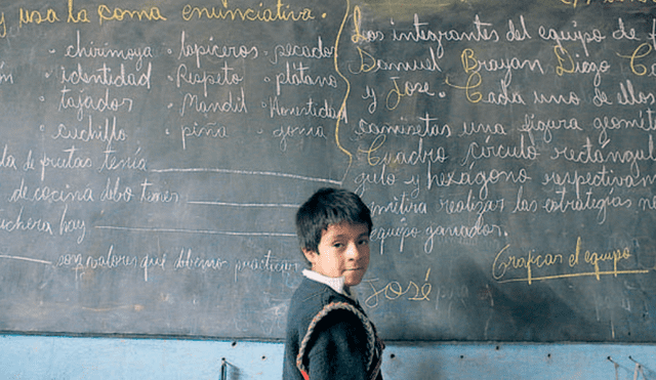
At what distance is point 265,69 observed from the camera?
2.15 m

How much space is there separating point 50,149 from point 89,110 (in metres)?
0.25

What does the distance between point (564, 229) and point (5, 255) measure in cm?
245

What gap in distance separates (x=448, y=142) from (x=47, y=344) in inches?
77.5

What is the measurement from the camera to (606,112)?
6.83 ft

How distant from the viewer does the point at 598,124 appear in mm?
2082

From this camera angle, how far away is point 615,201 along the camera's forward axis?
6.77 ft

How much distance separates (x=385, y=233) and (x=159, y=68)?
126cm

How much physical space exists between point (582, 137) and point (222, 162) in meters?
1.57

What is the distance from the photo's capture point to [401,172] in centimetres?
210

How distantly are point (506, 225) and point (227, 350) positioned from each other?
133 centimetres

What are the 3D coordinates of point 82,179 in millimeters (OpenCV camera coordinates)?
(-1094, -46, 2141)

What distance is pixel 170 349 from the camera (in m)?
2.09

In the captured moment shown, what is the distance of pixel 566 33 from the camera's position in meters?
2.10

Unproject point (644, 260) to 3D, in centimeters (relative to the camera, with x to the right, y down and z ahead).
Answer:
(134, 30, 204)

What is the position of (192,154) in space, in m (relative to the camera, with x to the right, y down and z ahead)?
(-0.60, -0.16, 2.13)

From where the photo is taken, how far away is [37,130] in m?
2.17

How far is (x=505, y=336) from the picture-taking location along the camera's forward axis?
2043 millimetres
